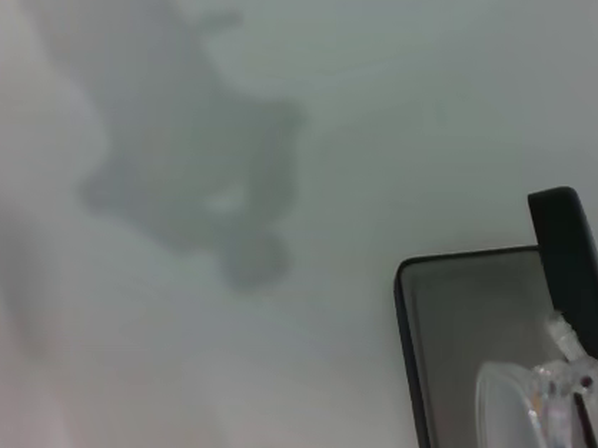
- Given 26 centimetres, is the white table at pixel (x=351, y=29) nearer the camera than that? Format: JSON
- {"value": false}
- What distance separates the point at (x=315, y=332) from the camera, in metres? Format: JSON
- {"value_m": 0.352}
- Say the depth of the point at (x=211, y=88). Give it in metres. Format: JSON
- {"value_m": 0.397}
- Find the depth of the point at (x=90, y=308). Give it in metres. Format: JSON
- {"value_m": 0.352}
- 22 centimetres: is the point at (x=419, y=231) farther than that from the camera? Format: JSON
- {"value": true}
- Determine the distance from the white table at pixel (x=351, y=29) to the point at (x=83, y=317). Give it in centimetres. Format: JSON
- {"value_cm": 18.0}
